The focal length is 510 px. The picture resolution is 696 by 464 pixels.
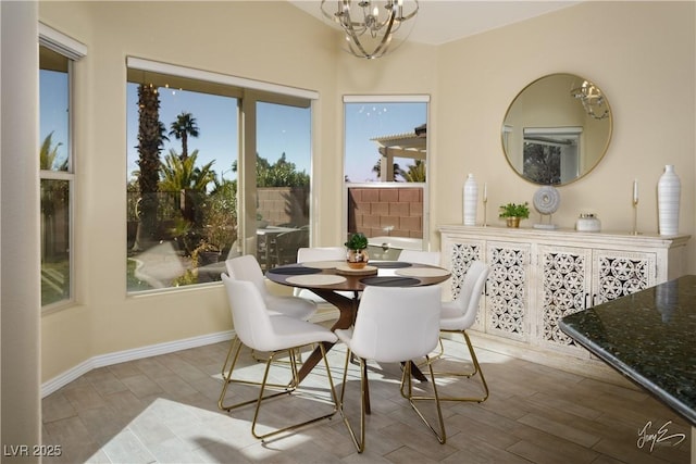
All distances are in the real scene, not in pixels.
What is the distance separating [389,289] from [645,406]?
1967mm

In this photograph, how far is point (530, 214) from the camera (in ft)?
14.8

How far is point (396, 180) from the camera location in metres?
5.30

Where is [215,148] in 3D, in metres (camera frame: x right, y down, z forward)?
(-1.19, -0.75, 4.55)

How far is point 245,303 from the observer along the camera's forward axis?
109 inches

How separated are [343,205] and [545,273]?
222cm

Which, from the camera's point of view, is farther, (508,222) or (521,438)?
(508,222)

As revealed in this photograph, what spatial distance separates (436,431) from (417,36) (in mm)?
3751

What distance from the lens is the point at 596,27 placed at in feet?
13.2

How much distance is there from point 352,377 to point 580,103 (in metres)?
2.85

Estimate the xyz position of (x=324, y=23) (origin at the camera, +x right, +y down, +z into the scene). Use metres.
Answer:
(-0.24, -2.12, 5.15)

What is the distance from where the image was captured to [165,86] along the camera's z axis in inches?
165

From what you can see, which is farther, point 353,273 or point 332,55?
point 332,55

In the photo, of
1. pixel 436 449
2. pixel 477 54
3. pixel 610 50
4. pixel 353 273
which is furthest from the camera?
pixel 477 54

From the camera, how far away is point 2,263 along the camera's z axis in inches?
37.2

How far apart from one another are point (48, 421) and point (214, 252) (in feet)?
6.63

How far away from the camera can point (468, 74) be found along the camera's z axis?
495 cm

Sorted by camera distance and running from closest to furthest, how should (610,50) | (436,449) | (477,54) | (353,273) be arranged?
(436,449) < (353,273) < (610,50) < (477,54)

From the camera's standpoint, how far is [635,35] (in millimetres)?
3807

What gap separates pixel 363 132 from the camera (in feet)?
17.5

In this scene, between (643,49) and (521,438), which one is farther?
(643,49)

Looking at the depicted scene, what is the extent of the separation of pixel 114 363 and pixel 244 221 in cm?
165

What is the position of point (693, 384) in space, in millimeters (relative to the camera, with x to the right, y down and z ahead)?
(591, 261, 868)
